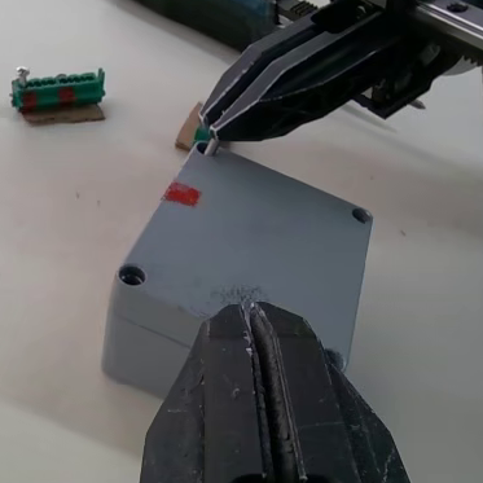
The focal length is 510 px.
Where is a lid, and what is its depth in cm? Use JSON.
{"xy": [258, 250], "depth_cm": 17.1}
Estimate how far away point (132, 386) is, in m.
0.19
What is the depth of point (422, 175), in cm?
32.4
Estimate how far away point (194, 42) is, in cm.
35.6
